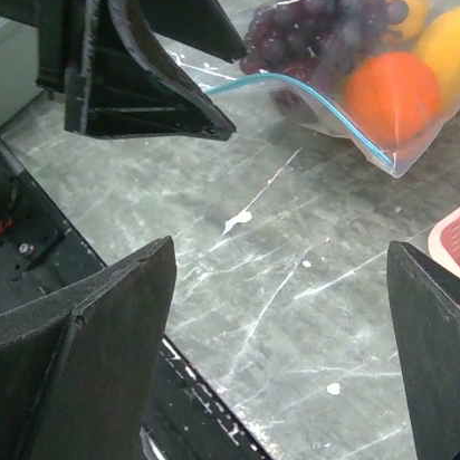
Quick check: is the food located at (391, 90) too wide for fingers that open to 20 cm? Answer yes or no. No.
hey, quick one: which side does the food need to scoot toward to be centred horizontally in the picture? Left.
